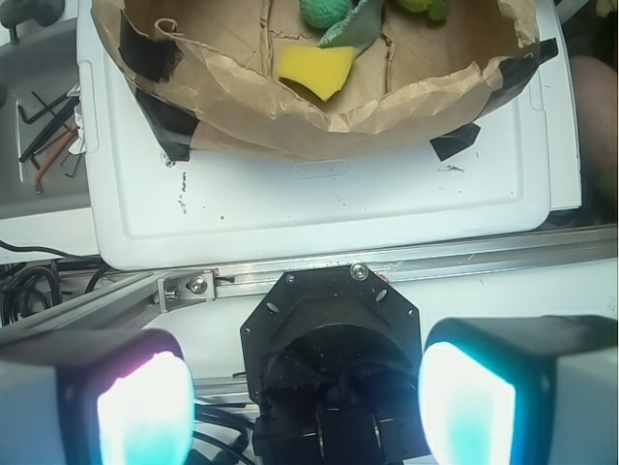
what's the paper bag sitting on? it's sitting on a white plastic surface that looks like a lid or board.
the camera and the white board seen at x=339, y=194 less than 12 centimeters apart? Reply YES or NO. NO.
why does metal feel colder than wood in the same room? metal conducts heat away from your skin faster than wood does.
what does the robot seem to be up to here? it might be getting ready to pick items out of the open container or put some in, but it's hard to tell from one photo.
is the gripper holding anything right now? no, nothing visible
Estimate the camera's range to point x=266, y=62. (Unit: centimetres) 26.5 centimeters.
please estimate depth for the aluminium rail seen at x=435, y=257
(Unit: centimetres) 27.0 centimeters.
